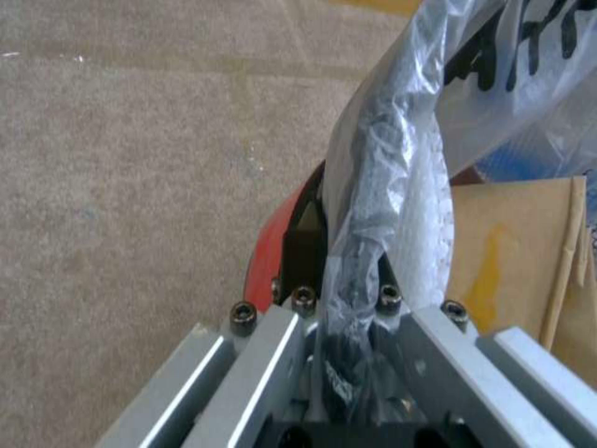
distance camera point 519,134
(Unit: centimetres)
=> Roughly 15.6 centimetres from the viewpoint.
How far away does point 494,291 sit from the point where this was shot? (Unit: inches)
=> 6.1 inches, roughly.
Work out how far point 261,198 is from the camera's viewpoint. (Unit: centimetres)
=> About 52.0 centimetres from the camera.
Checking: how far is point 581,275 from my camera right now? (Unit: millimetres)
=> 145 millimetres, roughly.
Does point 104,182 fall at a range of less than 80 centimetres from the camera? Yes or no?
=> Yes
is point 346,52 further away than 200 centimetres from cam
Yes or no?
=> No
